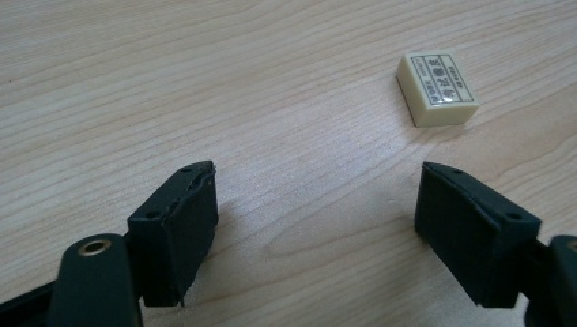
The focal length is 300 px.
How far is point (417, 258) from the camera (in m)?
0.100
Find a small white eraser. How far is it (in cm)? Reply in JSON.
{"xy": [440, 97], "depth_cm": 11.7}
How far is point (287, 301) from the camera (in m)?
0.093
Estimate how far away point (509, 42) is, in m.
0.152
